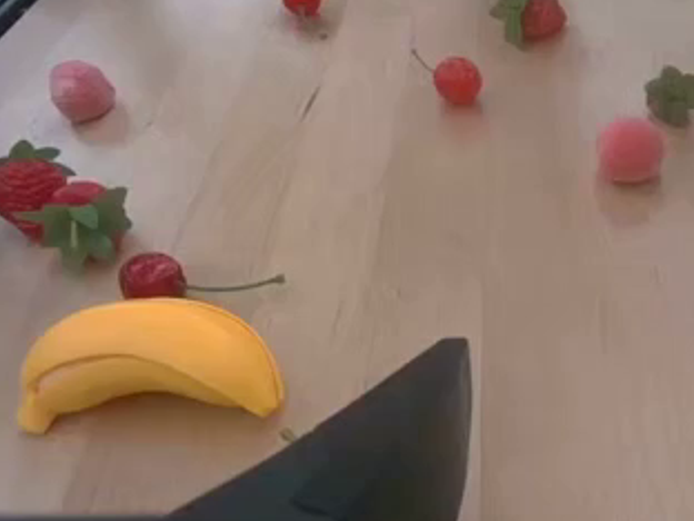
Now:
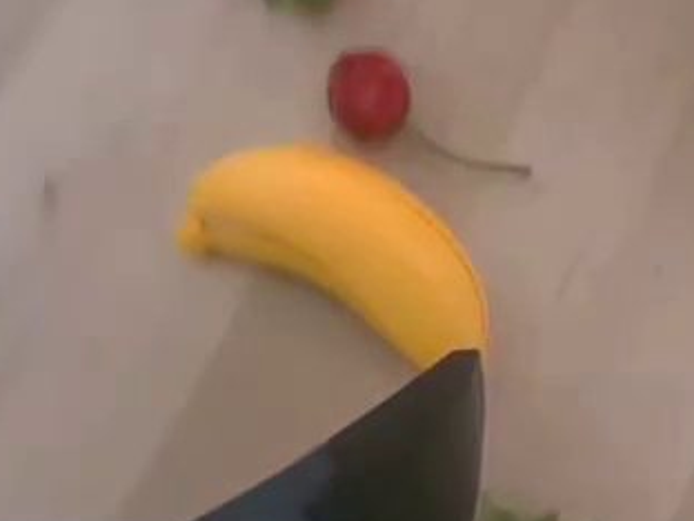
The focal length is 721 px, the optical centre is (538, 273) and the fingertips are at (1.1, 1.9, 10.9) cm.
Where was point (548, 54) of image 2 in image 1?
[276, 220]
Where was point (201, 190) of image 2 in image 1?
[28, 359]
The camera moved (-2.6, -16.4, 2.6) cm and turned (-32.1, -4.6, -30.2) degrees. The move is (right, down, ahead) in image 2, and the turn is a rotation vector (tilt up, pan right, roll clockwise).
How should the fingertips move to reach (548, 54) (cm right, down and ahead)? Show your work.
In image 1: (276, 220)
Lens distortion: small
With the camera's turn undone = (276, 220) rotated by (32.1, 4.6, 30.2) degrees = (476, -388)
Shift in y = -388 − 54 = -442 px
Pixels from centre = -388 − 273 = -661 px
Depth = (focal length × move down − pixels from centre × move ahead) / shift = (721 × (-16.4) − (-661) × 2.6) / (-442) = (-11824.4 − (-1718.6)) / (-442) = -10105.8 / (-442) = 22.9 cm
Right of the camera = (x − centre x) × depth / focal length = (548 − 538) × 22.9 / 721 = 0.3 cm
Down from the camera = (y − centre y) × depth / focal length = (54 − 273) × 22.9 / 721 = -7.0 cm
From the fingertips = (right, down, depth) − fingertips = (0.3, -7.0, 22.9) − (1.1, 1.9, 10.9) = (-0.8, -8.9, 12.0) cm
Would the fingertips close on that exact spot? no
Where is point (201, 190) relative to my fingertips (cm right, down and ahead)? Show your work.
In image 1: (28, 359)
Lens distortion: small
With the camera's turn undone = (28, 359) rotated by (32.1, 4.6, 30.2) degrees = (159, -356)
Shift in y = -356 − 190 = -546 px
Pixels from centre = -356 − 273 = -629 px
Depth = (focal length × move down − pixels from centre × move ahead) / shift = (721 × (-16.4) − (-629) × 2.6) / (-546) = (-11824.4 − (-1635.4)) / (-546) = -10189 / (-546) = 18.7 cm
Right of the camera = (x − centre x) × depth / focal length = (201 − 538) × 18.7 / 721 = -8.7 cm
Down from the camera = (y − centre y) × depth / focal length = (190 − 273) × 18.7 / 721 = -2.2 cm
From the fingertips = (right, down, depth) − fingertips = (-8.7, -2.2, 18.7) − (1.1, 1.9, 10.9) = (-9.8, -4.1, 7.8) cm
Would the fingertips close on that exact spot? no
